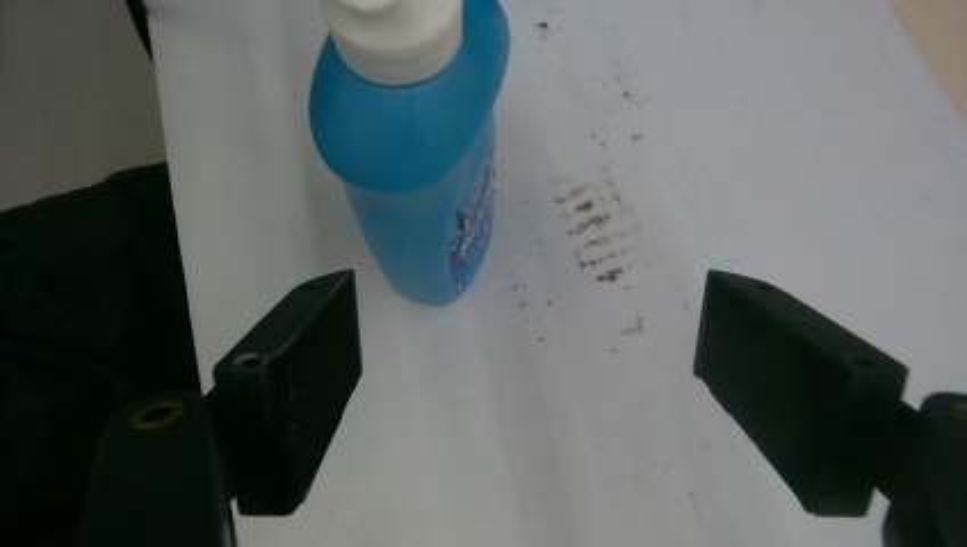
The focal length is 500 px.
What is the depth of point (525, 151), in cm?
31.3
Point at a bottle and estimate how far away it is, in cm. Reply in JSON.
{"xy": [411, 67], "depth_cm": 11.8}
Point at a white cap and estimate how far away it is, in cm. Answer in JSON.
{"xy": [397, 37], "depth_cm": 11.0}
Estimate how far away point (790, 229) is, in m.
0.30
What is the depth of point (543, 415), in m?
0.27
